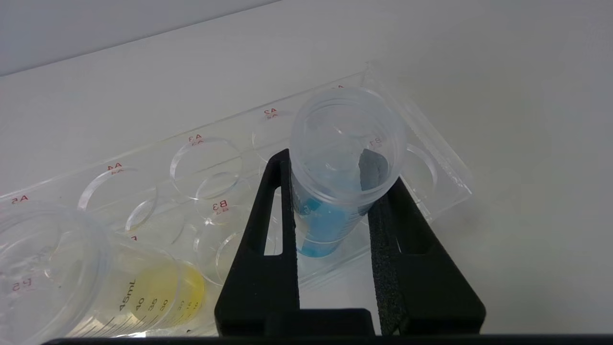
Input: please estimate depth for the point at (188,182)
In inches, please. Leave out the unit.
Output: 8.4
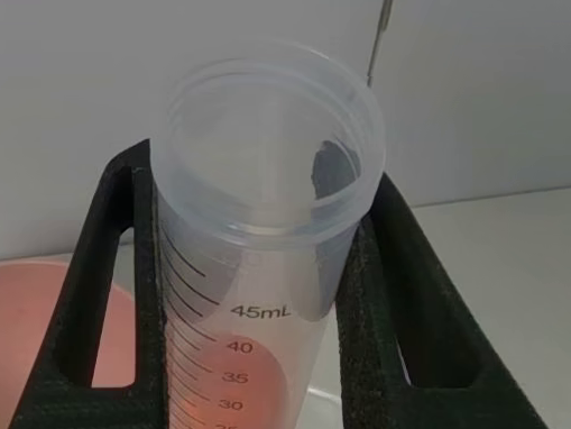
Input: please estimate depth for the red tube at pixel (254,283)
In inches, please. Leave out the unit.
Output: 4.1
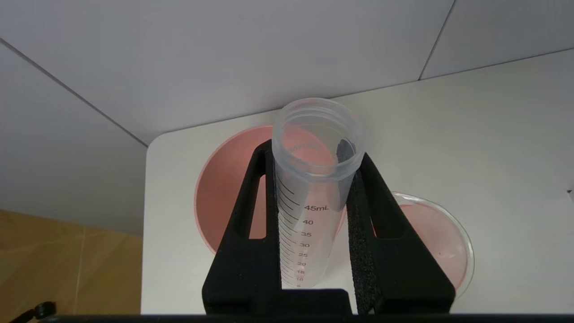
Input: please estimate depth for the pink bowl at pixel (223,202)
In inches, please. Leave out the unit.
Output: 12.9
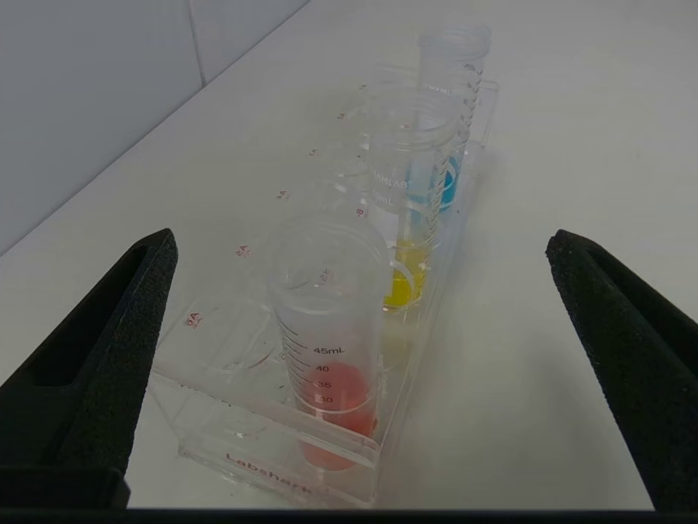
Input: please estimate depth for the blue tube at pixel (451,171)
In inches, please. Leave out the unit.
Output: 10.0
